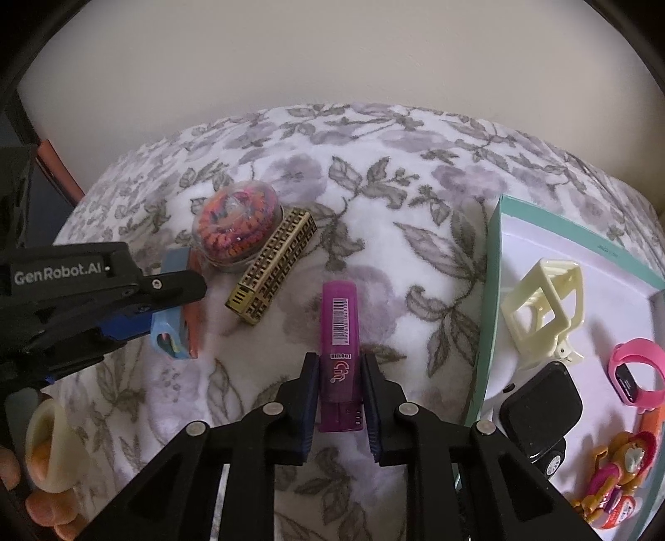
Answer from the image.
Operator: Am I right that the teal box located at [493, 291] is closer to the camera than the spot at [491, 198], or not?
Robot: Yes
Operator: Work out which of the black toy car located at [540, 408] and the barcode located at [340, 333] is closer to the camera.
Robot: The black toy car
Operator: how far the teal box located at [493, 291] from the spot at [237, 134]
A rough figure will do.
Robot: Approximately 36 centimetres
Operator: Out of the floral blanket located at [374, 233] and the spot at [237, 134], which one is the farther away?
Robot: The spot at [237, 134]
